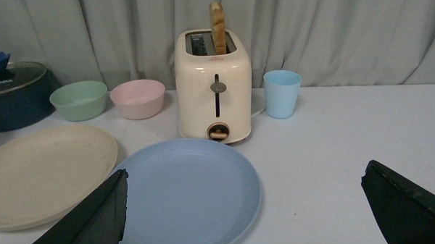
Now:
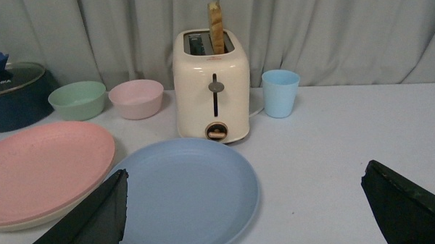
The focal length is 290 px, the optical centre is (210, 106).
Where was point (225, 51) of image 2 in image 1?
[227, 51]
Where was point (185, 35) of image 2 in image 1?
[187, 35]
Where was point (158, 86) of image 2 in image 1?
[160, 86]
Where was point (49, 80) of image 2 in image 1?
[51, 80]
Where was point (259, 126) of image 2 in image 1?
[260, 126]
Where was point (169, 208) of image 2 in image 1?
[170, 209]
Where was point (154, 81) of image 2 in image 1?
[156, 81]
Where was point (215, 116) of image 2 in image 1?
[217, 117]
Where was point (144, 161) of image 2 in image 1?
[146, 161]
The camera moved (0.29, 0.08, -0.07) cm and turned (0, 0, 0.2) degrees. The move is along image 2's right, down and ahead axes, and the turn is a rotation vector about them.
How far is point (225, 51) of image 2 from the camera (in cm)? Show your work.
Match in image 1: (227, 51)
Lens distortion: small
Corrected for the turn = (227, 51) rotated by (0, 0, -0.2) degrees = (227, 51)
Parallax in x = 227 - 225 = 2 px, too small to triangulate
Estimated depth ≈ 53.8 cm
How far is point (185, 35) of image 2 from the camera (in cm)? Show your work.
Match in image 1: (187, 35)
Lens distortion: small
Corrected for the turn = (187, 35) rotated by (0, 0, -0.2) degrees = (187, 35)
Parallax in x = 187 - 185 = 2 px, too small to triangulate
Estimated depth ≈ 60.6 cm
